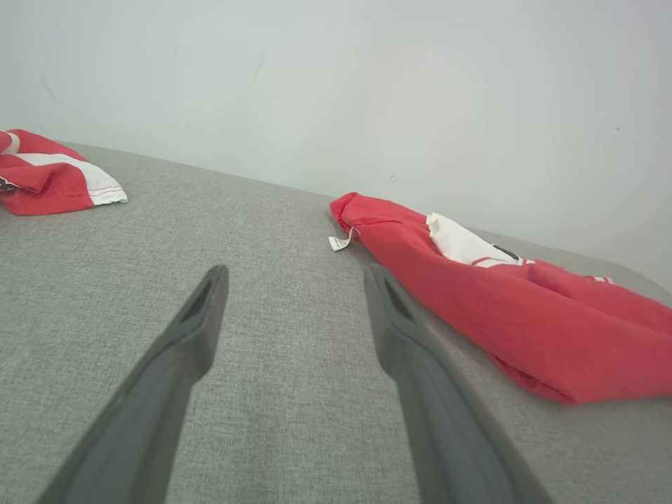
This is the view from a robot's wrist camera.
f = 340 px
Input: Need to know if the surface at <370, 93> is further from the camera than the surface at <529, 207>. (yes/no)
Output: No.
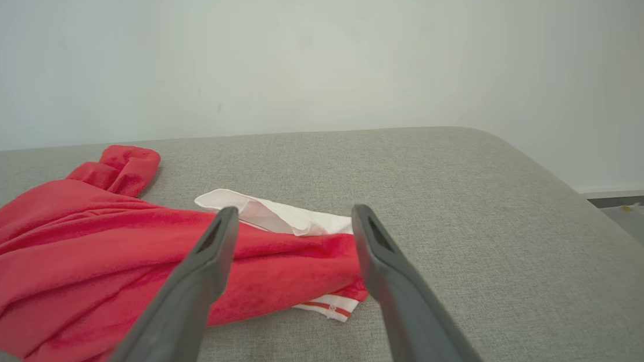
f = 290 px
Input: Need to know if the surface at <0, 246> is further from the camera than the surface at <561, 3>. (yes/no)
Output: No.
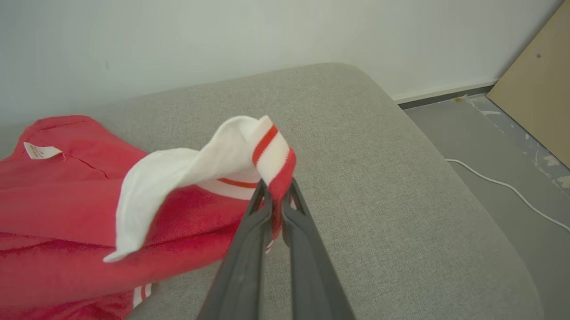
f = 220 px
Input: Need to know if the surface at <112, 27> is further from the camera than the surface at <449, 111>. (yes/no)
Output: No.
